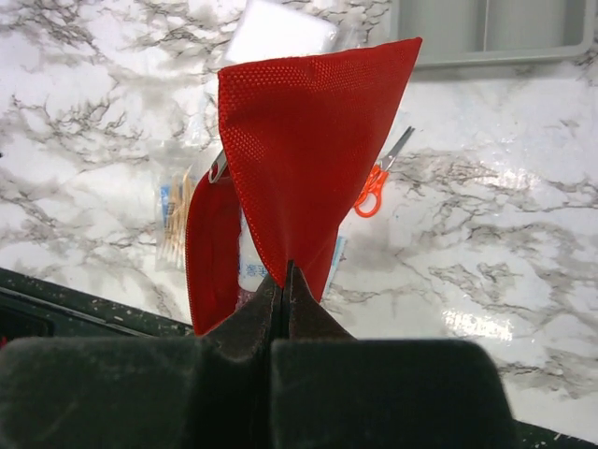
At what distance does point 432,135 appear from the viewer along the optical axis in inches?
12.85

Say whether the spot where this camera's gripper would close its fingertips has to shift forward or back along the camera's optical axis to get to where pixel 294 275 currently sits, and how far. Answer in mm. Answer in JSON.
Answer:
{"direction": "back", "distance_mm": 19}

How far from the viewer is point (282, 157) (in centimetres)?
11.3

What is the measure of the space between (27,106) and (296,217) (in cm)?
48.7

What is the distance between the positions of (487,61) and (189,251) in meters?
0.265

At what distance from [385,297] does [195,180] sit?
22.9 cm

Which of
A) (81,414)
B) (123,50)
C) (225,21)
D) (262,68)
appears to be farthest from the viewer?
(123,50)

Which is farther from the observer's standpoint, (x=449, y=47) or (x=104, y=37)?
(x=104, y=37)

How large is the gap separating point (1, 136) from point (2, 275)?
18.0 centimetres

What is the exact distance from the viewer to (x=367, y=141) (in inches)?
6.02

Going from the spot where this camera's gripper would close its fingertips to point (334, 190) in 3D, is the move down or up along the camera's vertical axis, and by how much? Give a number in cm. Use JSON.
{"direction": "up", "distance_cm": 3.4}

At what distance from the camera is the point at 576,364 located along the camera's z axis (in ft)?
0.999

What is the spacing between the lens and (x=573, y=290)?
303 millimetres

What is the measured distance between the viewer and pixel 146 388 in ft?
0.102

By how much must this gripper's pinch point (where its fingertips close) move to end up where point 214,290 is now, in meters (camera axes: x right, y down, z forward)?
(-0.042, 0.016, 0.053)

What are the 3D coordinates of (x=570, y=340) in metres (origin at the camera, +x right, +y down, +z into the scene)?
(0.226, 0.095, 0.305)

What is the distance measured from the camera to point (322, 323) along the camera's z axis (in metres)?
0.088

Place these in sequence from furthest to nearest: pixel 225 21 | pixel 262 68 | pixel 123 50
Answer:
1. pixel 123 50
2. pixel 225 21
3. pixel 262 68

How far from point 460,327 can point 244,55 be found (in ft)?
1.057

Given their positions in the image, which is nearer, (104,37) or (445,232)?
(445,232)

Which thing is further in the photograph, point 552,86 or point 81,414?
point 552,86

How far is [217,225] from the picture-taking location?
182mm

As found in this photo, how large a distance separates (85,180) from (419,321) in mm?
402

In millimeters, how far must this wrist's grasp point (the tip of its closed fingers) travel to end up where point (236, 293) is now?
67

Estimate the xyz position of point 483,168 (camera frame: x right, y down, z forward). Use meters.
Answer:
(0.158, -0.050, 0.316)

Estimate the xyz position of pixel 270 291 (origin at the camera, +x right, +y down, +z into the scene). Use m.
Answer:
(-0.010, 0.020, 0.113)

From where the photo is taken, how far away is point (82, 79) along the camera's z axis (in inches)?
16.73
